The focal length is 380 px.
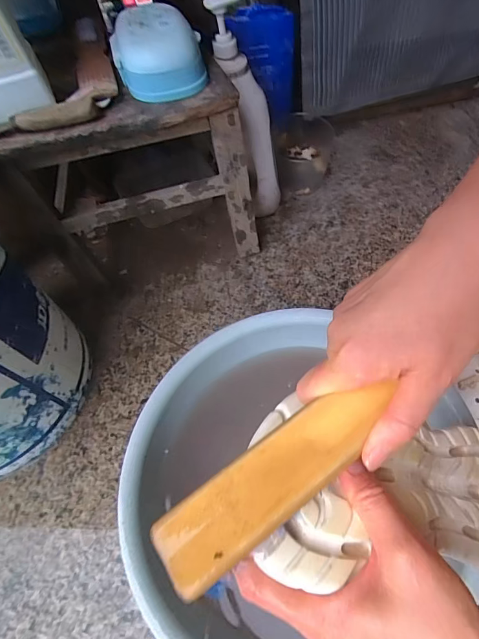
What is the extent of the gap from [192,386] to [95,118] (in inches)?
11.94

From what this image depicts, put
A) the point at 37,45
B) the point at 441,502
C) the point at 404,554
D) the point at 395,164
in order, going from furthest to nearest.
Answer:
the point at 395,164 → the point at 37,45 → the point at 441,502 → the point at 404,554

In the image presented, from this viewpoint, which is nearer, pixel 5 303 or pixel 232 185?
pixel 5 303

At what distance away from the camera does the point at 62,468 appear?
53.1cm

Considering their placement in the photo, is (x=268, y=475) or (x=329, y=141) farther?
(x=329, y=141)

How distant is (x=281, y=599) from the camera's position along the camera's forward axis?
7.43 inches

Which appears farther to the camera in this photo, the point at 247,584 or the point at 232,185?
the point at 232,185

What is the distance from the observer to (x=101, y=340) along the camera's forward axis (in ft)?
2.024

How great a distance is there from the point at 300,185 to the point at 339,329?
57.8cm

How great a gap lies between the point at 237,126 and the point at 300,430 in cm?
39.8

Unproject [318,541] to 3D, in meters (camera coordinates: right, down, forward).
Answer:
(0.043, 0.116, 0.197)

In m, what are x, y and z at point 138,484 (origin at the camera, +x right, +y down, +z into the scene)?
(-0.091, 0.157, 0.385)

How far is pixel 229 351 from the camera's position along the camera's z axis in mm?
448

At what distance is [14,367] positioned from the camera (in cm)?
43.6

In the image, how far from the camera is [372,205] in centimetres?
67.4

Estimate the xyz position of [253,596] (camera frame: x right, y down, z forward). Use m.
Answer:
(0.009, 0.137, 0.193)

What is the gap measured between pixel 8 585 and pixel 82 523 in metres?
0.089

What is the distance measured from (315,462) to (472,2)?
1.042m

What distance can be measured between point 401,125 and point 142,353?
0.703m

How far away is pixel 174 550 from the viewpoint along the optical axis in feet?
0.606

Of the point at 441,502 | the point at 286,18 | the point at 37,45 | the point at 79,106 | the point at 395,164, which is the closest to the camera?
the point at 441,502

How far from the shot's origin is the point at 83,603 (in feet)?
1.484

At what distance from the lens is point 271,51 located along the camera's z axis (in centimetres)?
62.4
